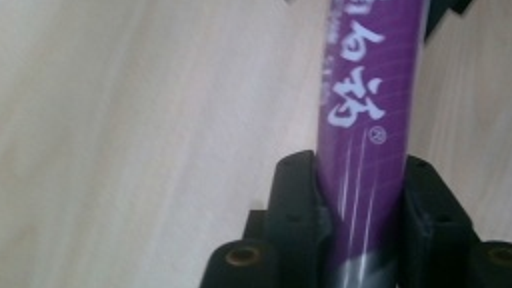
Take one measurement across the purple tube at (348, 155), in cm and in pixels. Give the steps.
True size ≈ 1.7 cm
Opposite edges: (318, 152), (403, 161)
Apparent size = √((403 − 318)² + (161 − 152)²) = 85 px
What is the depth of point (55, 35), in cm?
19.1
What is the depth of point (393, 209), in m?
0.085
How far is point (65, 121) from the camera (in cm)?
18.5
